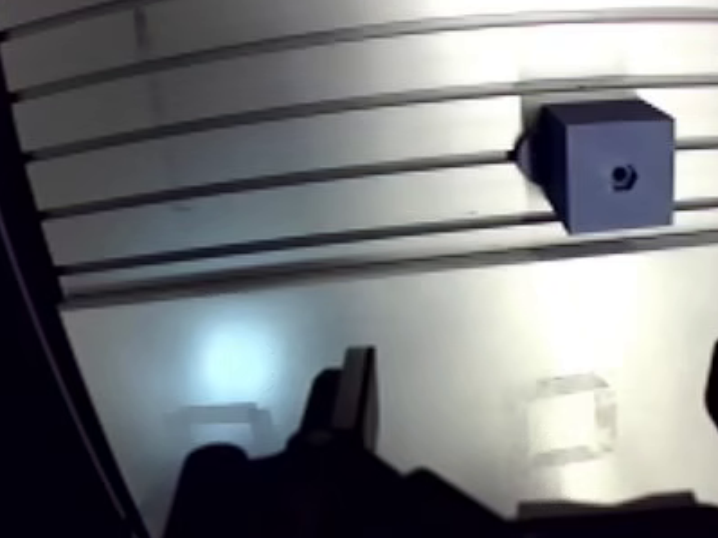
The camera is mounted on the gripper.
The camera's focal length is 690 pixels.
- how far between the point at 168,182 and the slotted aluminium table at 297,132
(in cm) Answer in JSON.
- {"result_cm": 11}
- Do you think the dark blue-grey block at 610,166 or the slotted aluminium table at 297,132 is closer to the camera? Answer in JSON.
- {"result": "dark blue-grey block"}
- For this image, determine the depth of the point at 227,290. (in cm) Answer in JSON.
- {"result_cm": 53}
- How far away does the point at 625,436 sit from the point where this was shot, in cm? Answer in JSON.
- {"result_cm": 58}
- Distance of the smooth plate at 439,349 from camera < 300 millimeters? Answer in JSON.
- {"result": false}
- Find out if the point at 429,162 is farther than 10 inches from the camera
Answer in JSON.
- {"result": true}
